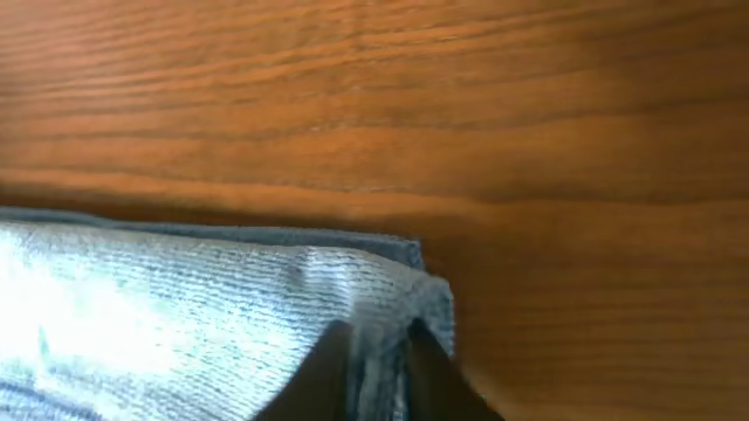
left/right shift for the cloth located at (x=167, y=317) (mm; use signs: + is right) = -65
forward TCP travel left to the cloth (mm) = 23
